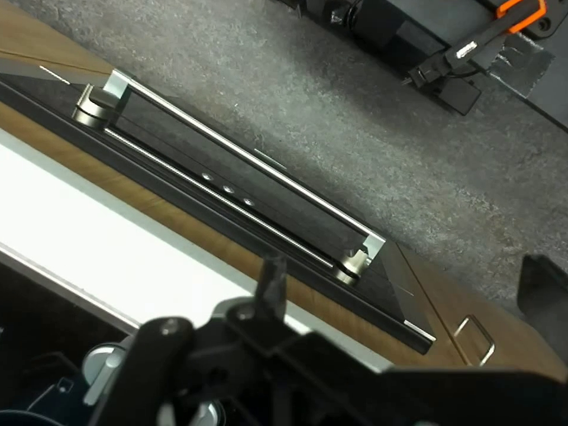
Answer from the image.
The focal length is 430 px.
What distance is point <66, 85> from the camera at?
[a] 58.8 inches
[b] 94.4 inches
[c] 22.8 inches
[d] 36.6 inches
c
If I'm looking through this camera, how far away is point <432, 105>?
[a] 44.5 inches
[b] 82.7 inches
a
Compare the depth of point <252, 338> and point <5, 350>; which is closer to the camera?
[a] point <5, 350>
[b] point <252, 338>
b
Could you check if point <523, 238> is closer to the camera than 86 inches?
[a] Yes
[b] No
a
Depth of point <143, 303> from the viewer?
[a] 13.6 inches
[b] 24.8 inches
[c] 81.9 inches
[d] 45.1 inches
a
